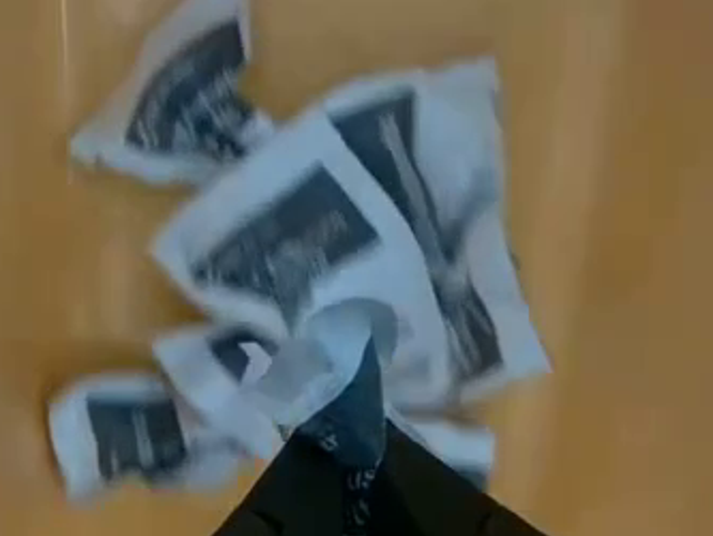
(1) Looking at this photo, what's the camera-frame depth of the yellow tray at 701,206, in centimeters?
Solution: roughly 13.8 cm
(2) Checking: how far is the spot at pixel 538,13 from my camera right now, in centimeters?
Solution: roughly 14.7 cm
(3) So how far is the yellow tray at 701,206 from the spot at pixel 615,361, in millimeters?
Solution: roughly 39 mm
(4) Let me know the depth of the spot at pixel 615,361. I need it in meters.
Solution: roughly 0.158 m
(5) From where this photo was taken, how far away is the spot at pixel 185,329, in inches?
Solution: roughly 5.7 in
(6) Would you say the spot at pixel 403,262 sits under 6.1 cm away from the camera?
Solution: no
